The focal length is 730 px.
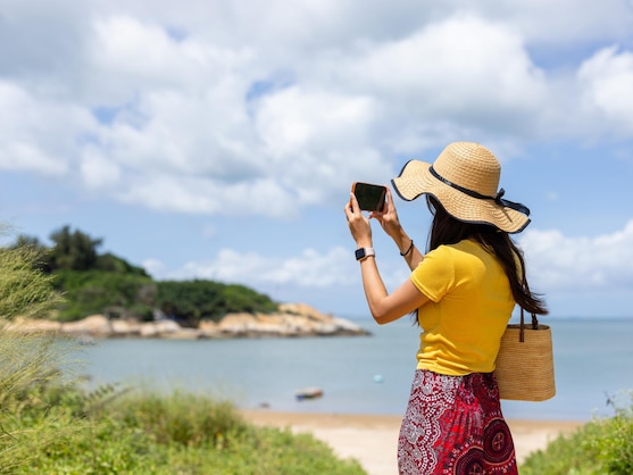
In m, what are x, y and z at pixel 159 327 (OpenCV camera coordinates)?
(-9.43, 5.44, 44.04)

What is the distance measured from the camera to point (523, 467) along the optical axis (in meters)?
7.04

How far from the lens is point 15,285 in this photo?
3491 mm

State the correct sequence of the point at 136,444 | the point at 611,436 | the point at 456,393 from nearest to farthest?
the point at 456,393
the point at 611,436
the point at 136,444

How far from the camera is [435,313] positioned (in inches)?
97.5

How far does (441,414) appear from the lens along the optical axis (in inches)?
96.5

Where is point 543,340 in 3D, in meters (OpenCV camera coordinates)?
(0.85, 0.39, 2.73)

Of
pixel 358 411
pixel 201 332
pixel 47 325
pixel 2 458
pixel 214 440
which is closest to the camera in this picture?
pixel 2 458

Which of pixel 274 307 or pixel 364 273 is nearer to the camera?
pixel 364 273

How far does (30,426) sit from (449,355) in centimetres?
323

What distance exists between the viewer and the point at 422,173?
2.78m

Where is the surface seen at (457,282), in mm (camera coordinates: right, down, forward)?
(469, 150, 2420)

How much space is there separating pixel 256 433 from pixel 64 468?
3288 millimetres

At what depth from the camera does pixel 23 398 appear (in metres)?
5.52

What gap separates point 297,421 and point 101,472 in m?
8.93

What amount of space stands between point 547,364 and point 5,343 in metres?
2.23

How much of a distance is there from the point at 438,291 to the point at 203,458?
4.45m

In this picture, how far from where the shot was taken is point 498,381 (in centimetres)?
271

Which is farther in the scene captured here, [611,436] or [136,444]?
[136,444]

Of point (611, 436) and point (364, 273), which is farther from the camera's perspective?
point (611, 436)

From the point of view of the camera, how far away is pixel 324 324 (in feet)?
176

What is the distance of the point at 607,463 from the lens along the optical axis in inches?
183

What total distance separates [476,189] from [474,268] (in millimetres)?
376
